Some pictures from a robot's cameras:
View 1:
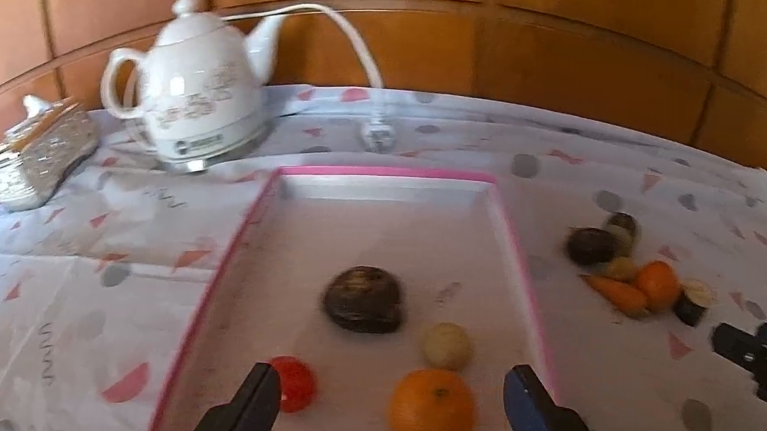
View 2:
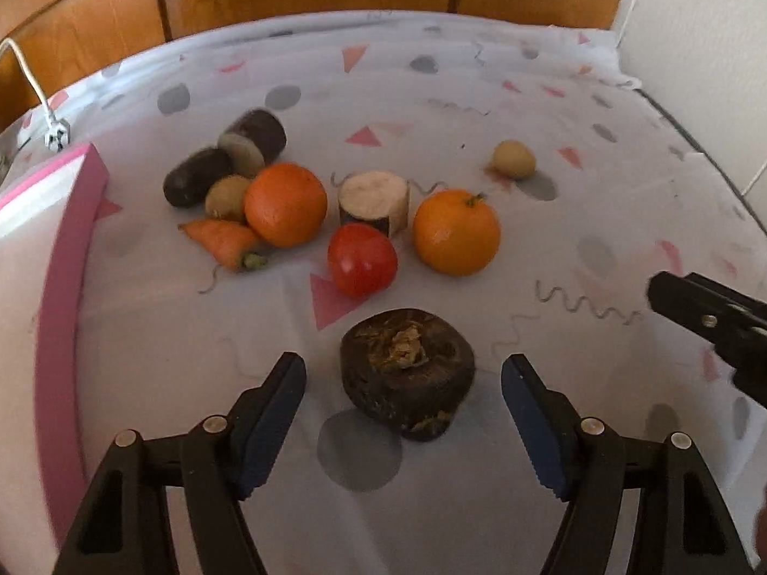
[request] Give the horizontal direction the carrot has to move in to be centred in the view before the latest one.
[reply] left
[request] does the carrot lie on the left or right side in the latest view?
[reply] left
